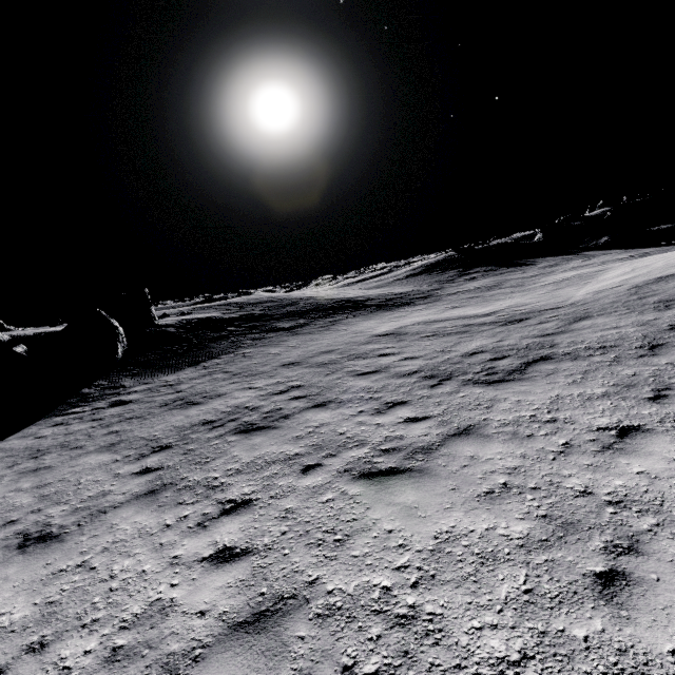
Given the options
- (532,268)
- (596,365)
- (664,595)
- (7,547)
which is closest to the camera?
(664,595)

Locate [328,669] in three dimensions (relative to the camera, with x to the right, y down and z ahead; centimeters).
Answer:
(-7, 260, 265)

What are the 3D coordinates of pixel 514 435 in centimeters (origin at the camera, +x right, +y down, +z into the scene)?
(284, 157, 543)

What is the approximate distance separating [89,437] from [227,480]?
23.1ft

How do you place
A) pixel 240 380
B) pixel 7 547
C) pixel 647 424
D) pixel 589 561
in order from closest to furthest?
pixel 589 561, pixel 647 424, pixel 7 547, pixel 240 380

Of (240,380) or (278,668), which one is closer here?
(278,668)

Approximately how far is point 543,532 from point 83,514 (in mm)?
7248

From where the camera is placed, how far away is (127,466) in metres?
7.69

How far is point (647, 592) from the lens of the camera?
268 centimetres

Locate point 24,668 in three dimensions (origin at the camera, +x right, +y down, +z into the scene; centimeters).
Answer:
(-302, 319, 326)

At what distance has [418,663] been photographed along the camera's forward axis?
254 cm

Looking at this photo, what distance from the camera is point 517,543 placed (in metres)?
3.40

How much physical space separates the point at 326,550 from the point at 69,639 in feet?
9.00

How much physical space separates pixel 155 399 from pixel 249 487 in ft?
30.0

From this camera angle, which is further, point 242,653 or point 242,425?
point 242,425

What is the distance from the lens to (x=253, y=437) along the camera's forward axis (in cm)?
780

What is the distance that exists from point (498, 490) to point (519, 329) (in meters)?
9.28

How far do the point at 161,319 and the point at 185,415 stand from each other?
67.1ft

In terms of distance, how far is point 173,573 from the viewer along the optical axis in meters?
4.08

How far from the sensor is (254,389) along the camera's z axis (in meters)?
11.6

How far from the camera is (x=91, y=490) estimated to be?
6.88 m

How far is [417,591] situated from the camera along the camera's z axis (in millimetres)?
3135

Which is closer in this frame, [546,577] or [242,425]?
[546,577]
